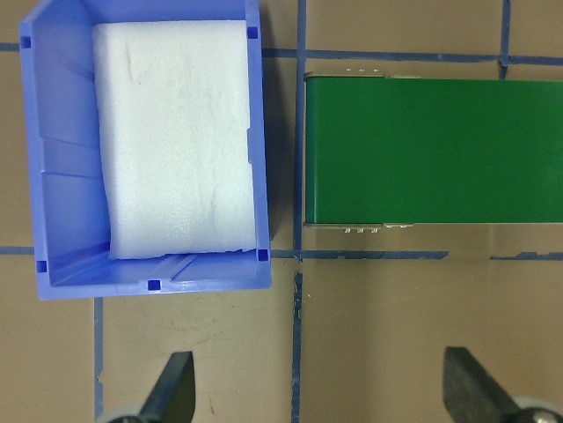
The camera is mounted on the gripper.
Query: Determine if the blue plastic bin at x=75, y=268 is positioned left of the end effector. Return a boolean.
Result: true
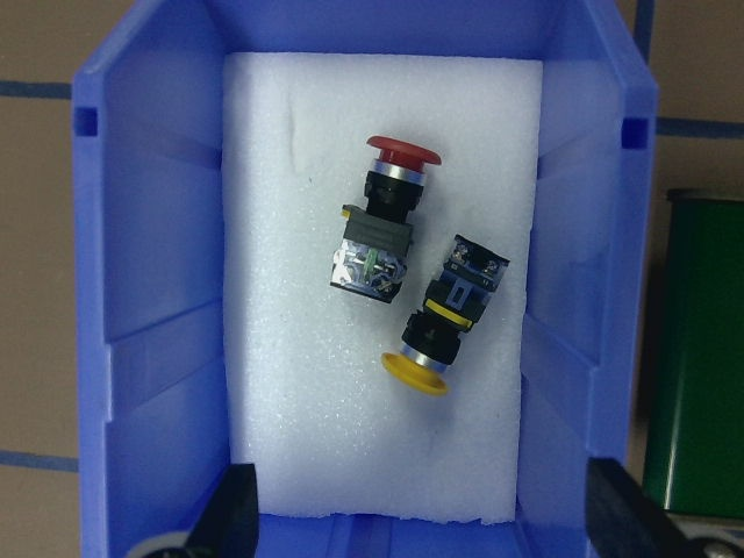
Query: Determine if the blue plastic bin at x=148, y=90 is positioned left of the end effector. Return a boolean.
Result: true
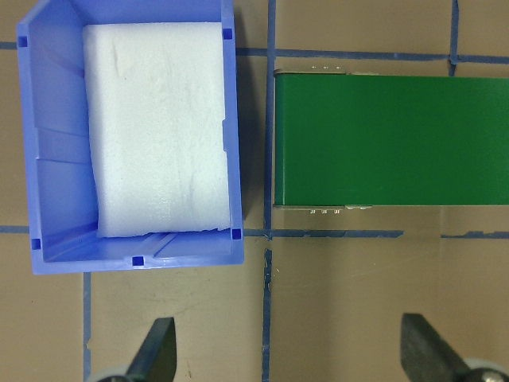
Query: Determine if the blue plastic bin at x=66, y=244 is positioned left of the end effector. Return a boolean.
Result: true
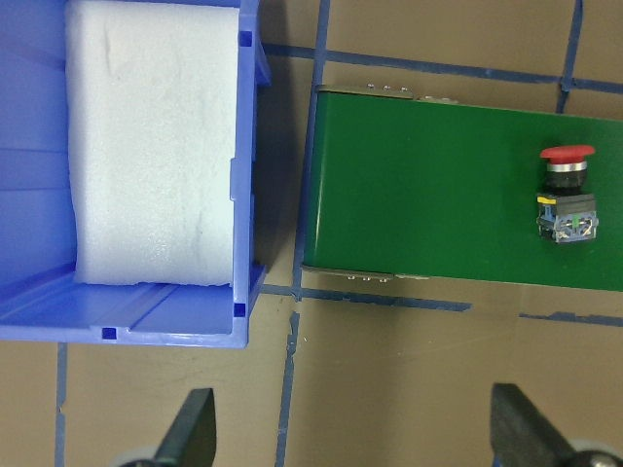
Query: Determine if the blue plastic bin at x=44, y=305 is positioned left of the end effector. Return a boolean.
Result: true
